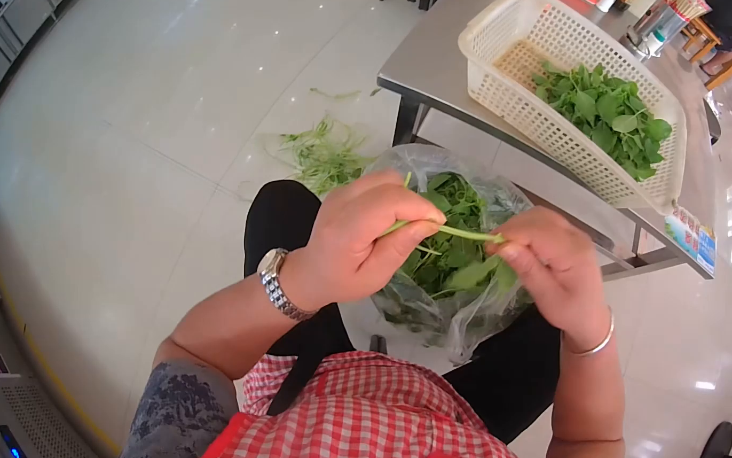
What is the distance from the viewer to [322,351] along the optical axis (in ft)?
1.513

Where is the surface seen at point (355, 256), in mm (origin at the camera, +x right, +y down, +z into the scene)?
(-7, 17, 209)

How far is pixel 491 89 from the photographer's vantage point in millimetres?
399

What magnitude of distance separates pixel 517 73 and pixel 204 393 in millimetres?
621

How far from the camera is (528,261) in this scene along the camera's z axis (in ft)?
0.726

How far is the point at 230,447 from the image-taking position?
0.546ft

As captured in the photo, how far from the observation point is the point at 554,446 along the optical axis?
28.8cm

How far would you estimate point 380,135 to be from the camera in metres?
1.111

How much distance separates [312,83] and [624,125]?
42.18 inches

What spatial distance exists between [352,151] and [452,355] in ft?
2.461

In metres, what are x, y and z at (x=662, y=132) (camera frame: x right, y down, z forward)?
(0.483, -0.176, 0.363)

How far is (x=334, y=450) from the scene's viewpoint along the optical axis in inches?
7.72

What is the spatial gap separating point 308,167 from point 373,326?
514 mm

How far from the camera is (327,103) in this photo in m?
1.126

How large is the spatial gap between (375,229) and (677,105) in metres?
0.608

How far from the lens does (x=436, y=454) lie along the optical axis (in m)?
0.222

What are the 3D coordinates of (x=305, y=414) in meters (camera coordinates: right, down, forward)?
(-0.054, 0.149, 0.235)
